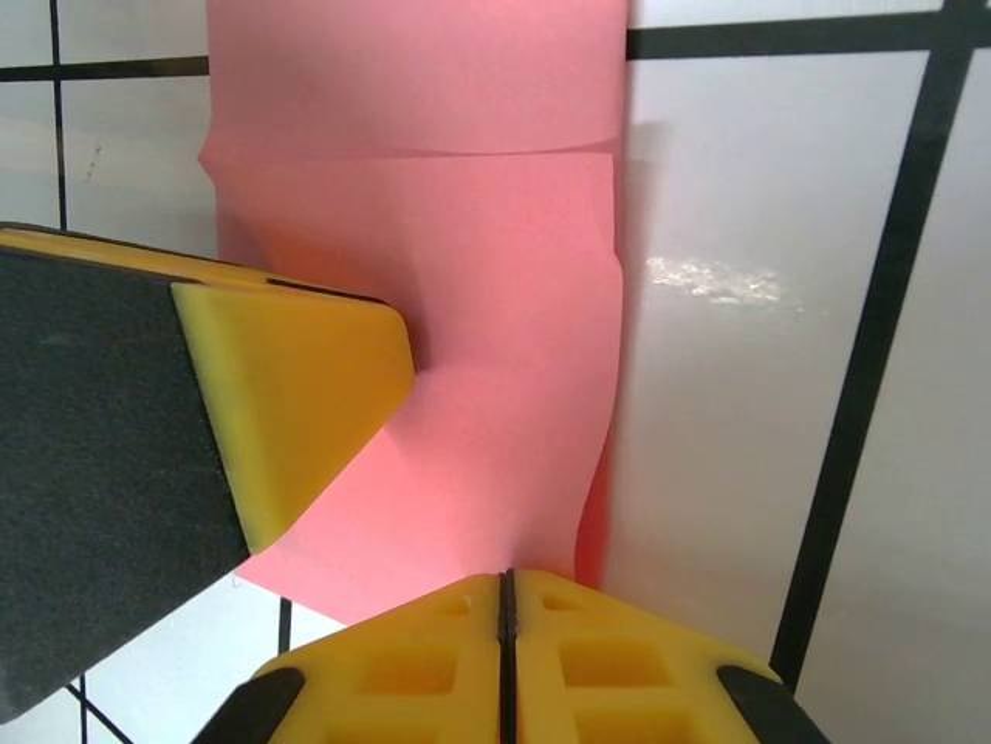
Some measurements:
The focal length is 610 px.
what move, relative to the hand itself, reaches the sheet @ (x=465, y=279)
A. left: 7 millimeters, down: 42 millimeters, forward: 30 millimeters B. left: 7 millimeters, up: 42 millimeters, forward: 30 millimeters
Answer: B
